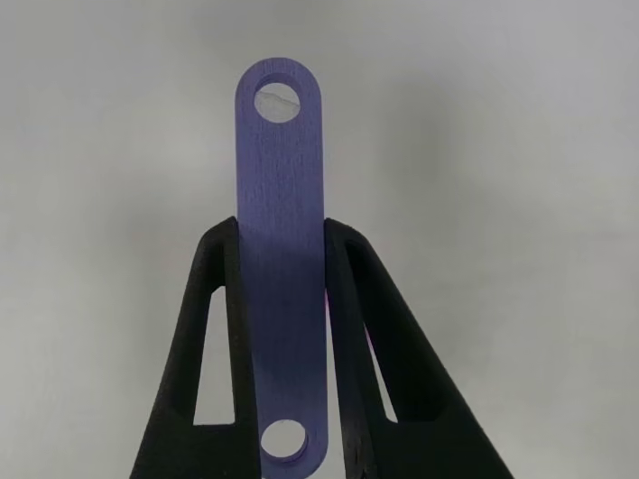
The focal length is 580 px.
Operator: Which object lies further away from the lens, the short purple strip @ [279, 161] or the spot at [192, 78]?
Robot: the spot at [192, 78]
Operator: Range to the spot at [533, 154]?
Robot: approx. 0.197 m
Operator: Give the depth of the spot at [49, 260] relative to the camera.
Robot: approx. 0.176 m
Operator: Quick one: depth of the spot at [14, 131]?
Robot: approx. 0.178 m
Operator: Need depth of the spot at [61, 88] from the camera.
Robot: approx. 0.180 m
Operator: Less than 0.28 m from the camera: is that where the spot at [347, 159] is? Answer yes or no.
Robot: yes
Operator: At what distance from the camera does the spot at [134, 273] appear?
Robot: approx. 0.179 m
